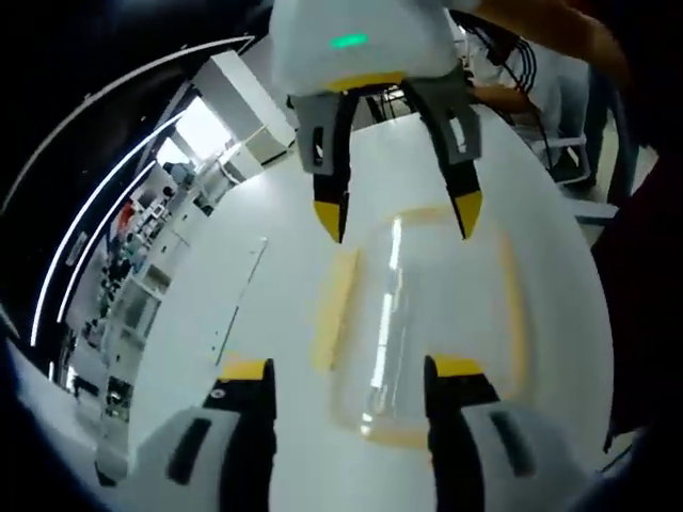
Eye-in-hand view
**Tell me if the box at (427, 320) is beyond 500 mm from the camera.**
nope

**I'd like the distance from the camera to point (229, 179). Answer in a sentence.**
Point (229, 179) sits about 2348 mm away.

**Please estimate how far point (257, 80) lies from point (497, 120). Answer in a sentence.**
The distance is about 4954 mm.

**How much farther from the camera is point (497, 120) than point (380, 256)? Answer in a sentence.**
The gap is 63 mm.

